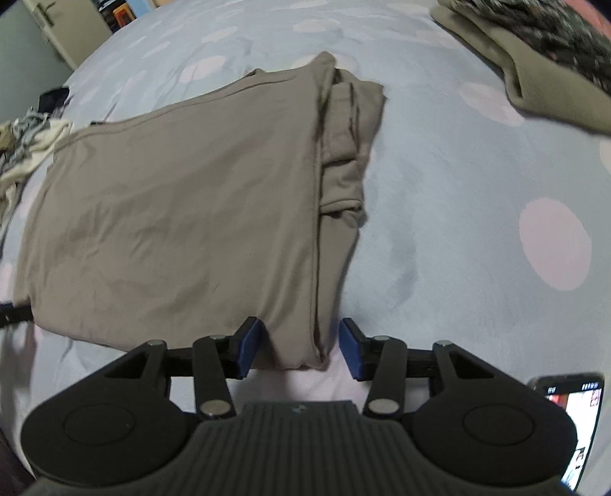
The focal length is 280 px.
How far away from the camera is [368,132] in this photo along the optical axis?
19.6cm

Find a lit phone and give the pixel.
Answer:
[576,419]

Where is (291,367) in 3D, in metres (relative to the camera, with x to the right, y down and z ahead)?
(-0.005, 0.059, 0.145)

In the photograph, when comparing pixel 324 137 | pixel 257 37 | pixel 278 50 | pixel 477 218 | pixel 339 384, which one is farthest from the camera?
pixel 257 37

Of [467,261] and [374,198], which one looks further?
[374,198]

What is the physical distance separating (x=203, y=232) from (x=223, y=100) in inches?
5.94

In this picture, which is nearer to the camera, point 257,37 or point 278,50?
point 278,50

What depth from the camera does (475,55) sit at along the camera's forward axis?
237mm

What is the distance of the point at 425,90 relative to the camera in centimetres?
21.9

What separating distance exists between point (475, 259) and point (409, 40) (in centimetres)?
30.4

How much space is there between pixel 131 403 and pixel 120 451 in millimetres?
15

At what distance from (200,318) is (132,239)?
99mm

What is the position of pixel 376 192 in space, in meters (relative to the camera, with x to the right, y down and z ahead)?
(0.051, -0.043, 0.182)

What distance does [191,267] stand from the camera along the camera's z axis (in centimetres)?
18.5

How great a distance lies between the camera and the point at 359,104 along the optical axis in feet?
0.66

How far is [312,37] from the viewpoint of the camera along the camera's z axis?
0.998ft

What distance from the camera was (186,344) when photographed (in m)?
0.16

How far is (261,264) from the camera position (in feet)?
0.57
